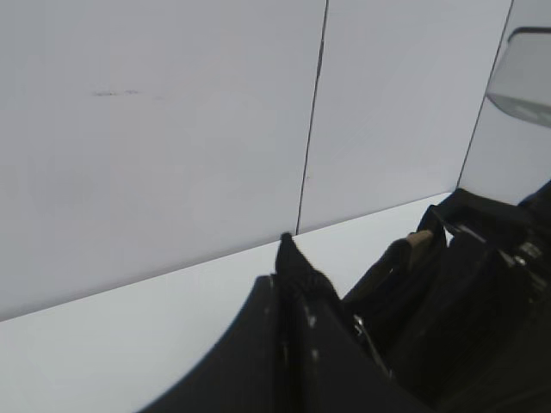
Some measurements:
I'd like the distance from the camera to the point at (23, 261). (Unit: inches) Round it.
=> 18 in
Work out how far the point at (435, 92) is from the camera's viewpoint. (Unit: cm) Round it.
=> 68 cm
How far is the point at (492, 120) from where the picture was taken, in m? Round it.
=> 0.77 m
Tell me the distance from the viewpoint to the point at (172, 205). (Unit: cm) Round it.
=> 51 cm
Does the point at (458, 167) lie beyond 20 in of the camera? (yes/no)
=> Yes
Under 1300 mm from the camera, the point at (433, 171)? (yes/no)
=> Yes
